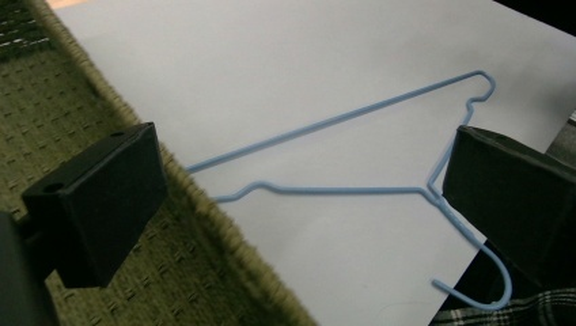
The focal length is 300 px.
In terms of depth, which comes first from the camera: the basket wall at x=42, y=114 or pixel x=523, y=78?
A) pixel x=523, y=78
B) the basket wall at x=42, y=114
B
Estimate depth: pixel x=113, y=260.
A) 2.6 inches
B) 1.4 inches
A
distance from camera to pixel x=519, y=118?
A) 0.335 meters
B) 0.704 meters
A
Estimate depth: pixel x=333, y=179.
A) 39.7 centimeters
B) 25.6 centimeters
B
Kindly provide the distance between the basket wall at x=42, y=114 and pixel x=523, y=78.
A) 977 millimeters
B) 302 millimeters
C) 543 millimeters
C
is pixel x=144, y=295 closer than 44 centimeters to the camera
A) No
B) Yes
B
